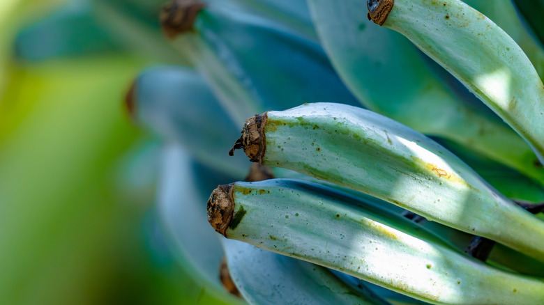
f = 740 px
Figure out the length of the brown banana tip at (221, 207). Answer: 1.9 cm
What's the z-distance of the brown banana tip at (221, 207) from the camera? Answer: 29.8 cm
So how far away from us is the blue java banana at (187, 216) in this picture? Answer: 46.0 cm
